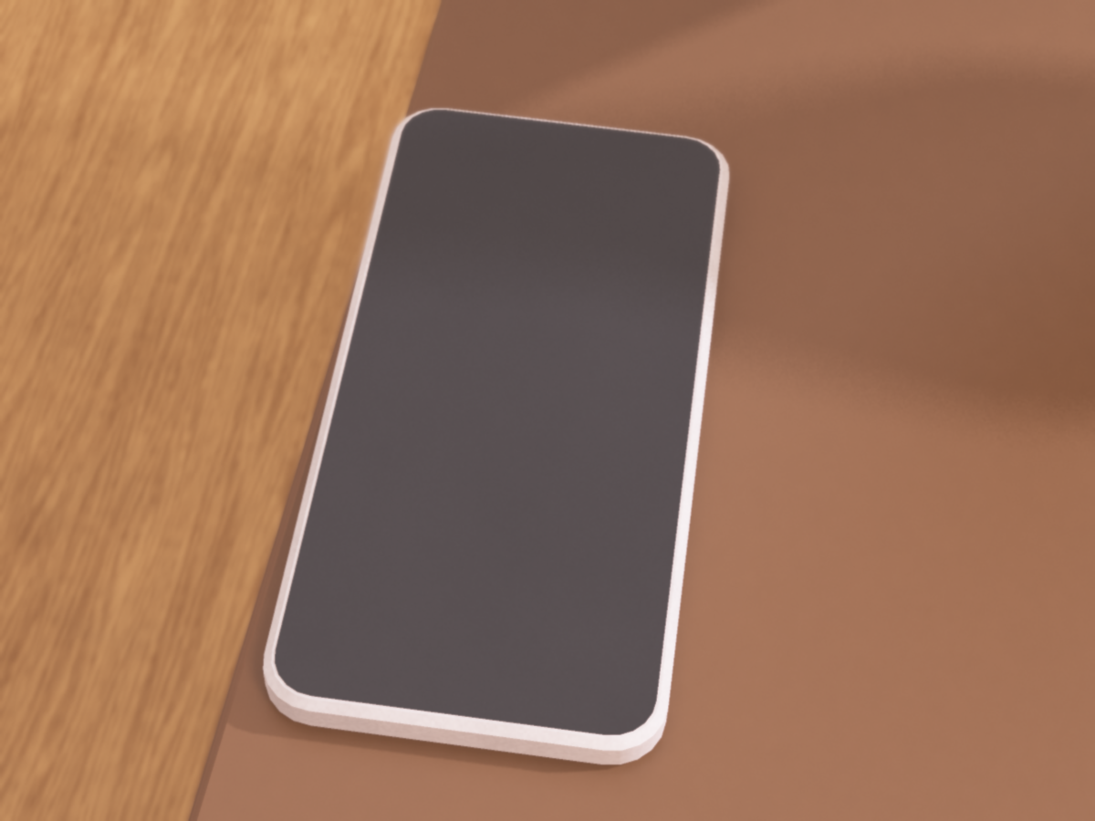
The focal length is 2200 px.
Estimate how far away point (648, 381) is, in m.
0.41
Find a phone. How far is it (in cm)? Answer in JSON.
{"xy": [509, 443], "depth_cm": 40.4}
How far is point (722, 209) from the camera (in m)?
0.44
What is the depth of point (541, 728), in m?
0.37
